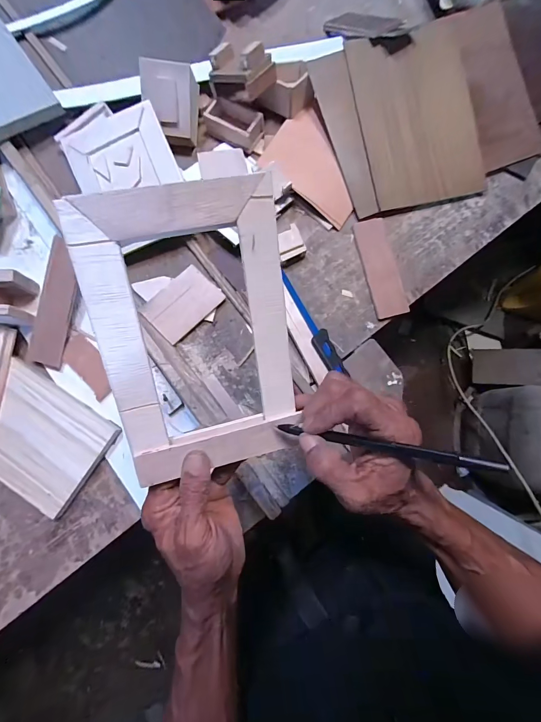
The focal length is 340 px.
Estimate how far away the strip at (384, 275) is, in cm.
53.9
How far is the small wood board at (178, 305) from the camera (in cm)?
51.0
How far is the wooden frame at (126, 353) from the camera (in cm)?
24.3
